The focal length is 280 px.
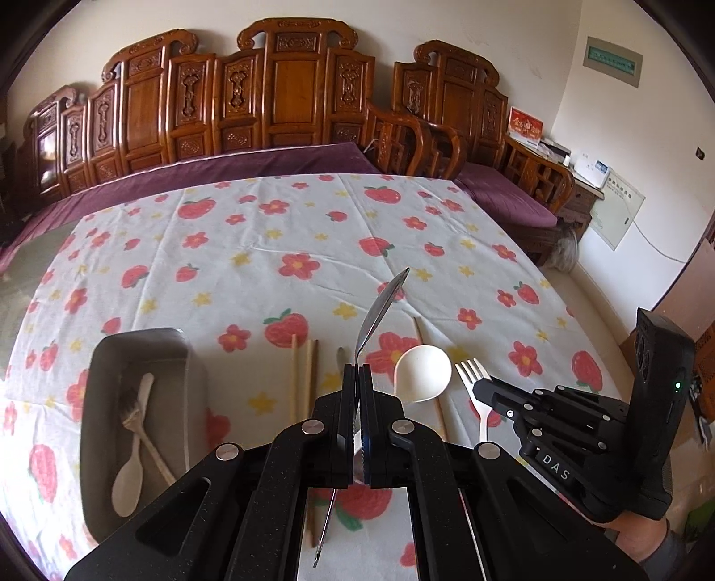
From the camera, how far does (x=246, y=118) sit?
901 mm

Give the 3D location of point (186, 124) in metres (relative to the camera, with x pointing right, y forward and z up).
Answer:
(-0.733, 0.822, 0.770)

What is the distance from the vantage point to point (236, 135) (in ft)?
3.068

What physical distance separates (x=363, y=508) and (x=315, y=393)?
11.9cm

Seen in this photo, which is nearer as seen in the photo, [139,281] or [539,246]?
[139,281]

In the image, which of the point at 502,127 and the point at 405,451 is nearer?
the point at 405,451

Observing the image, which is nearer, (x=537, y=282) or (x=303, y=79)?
(x=537, y=282)

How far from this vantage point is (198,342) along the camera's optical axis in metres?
0.267

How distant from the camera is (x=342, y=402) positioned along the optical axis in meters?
0.094

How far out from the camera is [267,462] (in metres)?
0.061

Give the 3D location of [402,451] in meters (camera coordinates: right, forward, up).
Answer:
(0.014, 0.073, -0.044)

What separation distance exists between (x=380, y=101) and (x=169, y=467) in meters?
1.421

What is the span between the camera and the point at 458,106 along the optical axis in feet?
3.502

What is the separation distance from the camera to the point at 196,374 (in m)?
0.210

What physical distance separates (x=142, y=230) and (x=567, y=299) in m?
1.820

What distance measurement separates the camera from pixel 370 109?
3.140ft

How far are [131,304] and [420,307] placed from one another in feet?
1.296
